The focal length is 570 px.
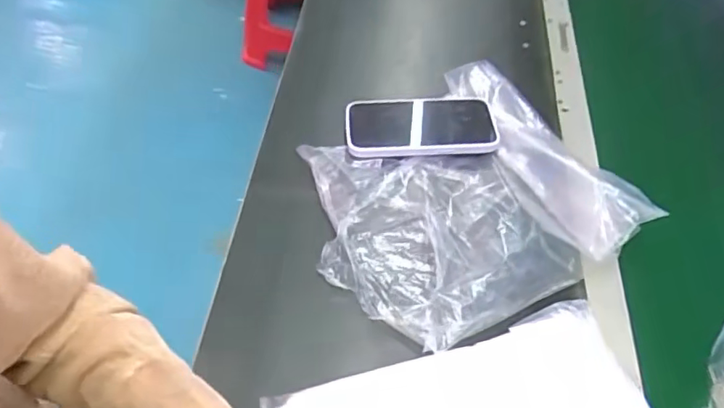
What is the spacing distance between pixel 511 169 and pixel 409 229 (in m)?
0.13

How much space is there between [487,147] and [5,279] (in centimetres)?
41.4

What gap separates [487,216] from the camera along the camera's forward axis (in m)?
0.51

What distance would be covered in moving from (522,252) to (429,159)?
130 millimetres

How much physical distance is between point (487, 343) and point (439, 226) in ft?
0.36

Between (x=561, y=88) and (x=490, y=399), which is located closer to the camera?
(x=490, y=399)

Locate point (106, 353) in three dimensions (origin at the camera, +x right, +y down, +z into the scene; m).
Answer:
(-0.153, 0.089, 0.337)

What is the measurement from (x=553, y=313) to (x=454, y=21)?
58.1 cm

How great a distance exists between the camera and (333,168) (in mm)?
532

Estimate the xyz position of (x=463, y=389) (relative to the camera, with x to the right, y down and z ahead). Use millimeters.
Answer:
(76, 139, 423)

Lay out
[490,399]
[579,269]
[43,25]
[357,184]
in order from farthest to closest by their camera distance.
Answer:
[43,25]
[357,184]
[579,269]
[490,399]

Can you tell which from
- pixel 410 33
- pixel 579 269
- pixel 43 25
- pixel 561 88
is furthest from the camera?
pixel 43 25

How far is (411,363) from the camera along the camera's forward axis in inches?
16.63

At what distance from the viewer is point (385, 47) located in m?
0.90

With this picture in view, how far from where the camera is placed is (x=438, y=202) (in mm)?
515

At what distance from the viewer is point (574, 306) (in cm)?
42.6

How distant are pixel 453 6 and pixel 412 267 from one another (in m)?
0.53

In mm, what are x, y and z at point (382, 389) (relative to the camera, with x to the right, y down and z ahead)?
(15, 137, 417)

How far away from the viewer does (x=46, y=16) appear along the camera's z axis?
6.038 feet

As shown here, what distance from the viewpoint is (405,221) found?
506 millimetres

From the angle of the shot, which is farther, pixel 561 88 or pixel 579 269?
pixel 561 88

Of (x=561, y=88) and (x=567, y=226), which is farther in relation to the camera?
(x=561, y=88)

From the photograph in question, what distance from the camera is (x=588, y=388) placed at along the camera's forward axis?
1.357ft
